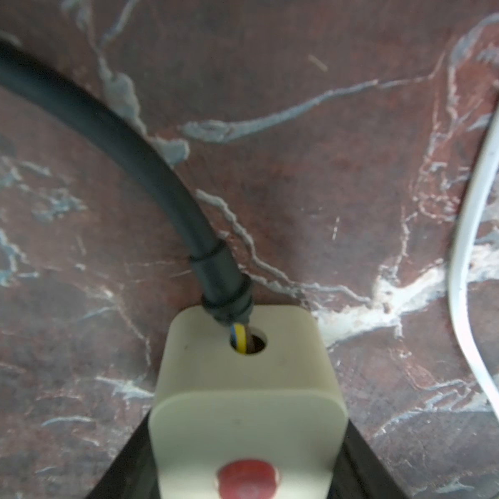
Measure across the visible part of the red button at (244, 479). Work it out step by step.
True size ≈ 1.5 cm
Edge pixels: (217, 479), (277, 479)
Size in pixels = 277 − 217 = 60 px
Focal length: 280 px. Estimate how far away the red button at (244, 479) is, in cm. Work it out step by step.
Depth = focal length × true size ÷ size in pixels = 280 × 1.5 ÷ 60 = 7.0 cm
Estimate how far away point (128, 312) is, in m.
0.084
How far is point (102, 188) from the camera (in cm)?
6.9
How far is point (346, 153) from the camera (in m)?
0.072
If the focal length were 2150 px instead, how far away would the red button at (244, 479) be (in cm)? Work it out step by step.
Depth = focal length × true size ÷ size in pixels = 2150 × 1.5 ÷ 60 = 53.8 cm
